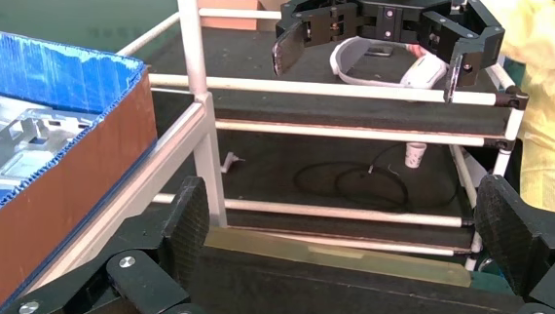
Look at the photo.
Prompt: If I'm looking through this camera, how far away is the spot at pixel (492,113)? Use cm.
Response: 100.0 centimetres.

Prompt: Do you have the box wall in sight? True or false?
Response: True.

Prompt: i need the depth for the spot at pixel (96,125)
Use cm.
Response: 33.7 centimetres.

